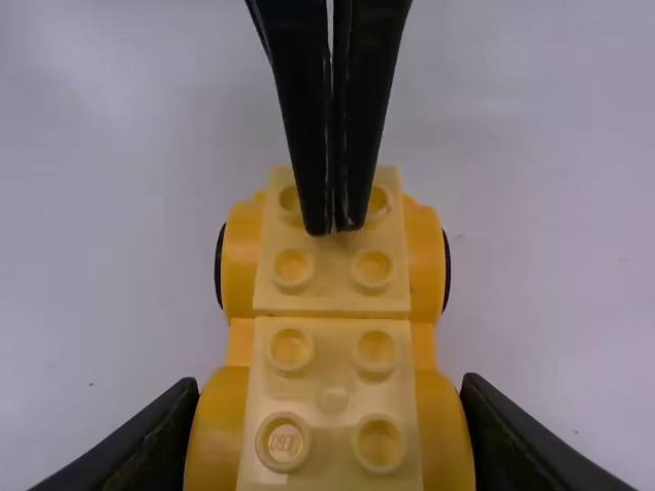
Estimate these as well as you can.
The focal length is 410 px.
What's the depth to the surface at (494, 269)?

5.1 inches

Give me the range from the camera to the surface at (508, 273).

5.1 inches

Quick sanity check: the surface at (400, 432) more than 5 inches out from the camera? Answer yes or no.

no

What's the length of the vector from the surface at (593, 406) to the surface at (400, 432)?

2.9 inches

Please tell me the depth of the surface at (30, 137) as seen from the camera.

6.2 inches

